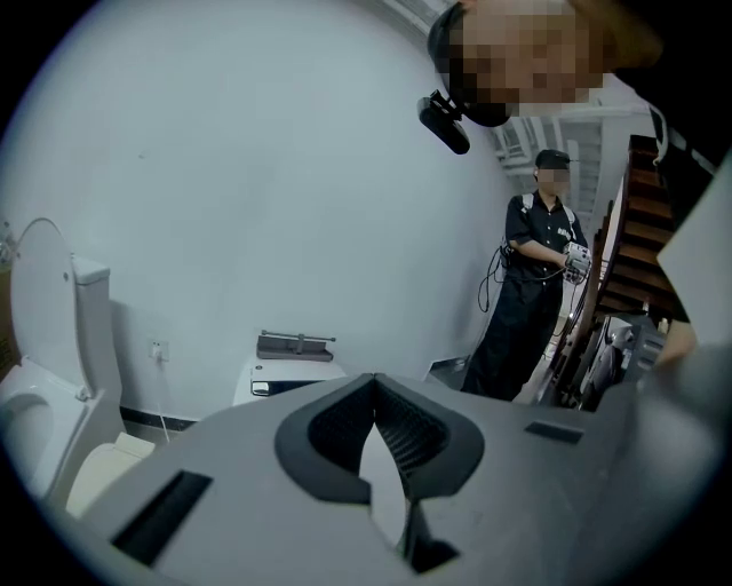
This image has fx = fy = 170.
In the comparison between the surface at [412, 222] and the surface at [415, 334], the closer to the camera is the surface at [412, 222].
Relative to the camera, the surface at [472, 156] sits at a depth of 110.5 cm.
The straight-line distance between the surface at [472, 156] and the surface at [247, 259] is 176.4 cm.
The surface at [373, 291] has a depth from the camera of 83.2 cm.
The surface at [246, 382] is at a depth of 40.0 cm.
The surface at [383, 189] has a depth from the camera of 73.8 cm.
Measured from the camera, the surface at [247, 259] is 51.5 cm away.
